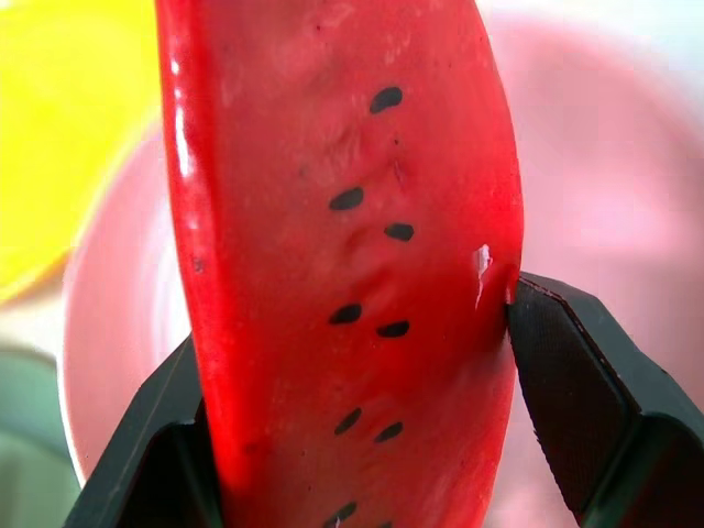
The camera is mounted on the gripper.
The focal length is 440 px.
(1) Could you figure out which of the spot at pixel 375,198 and the spot at pixel 479,400 is farther away?
Solution: spot at pixel 479,400
(2) i need the depth for the spot at pixel 275,464
Give it in centimetres. Roughly is fine. Digits only.
Solution: 6
(3) what's the real distance the spot at pixel 67,402 to the spot at pixel 398,381
Give it in centimetres. Roughly is fine. Digits only.
Solution: 12
(4) what is distance of the spot at pixel 67,402 to the camera
Give it in centimetres. Roughly is fine. Digits only.
Solution: 13
